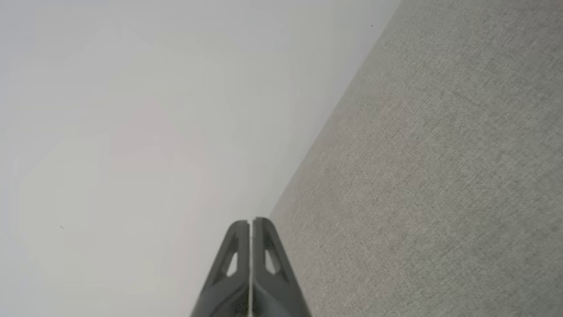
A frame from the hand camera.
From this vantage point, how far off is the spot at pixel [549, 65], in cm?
19.1

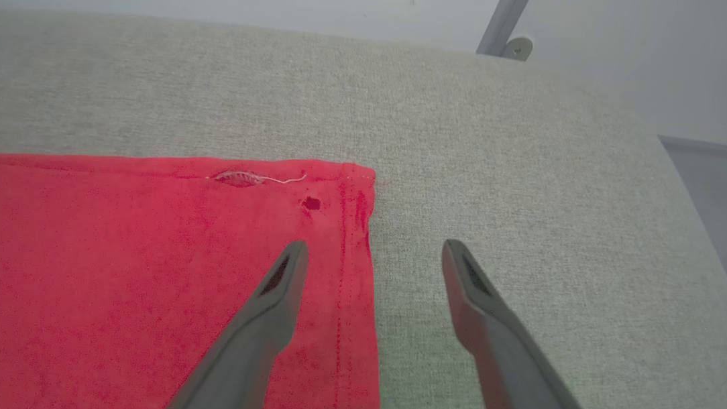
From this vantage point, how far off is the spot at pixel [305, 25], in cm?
40.5

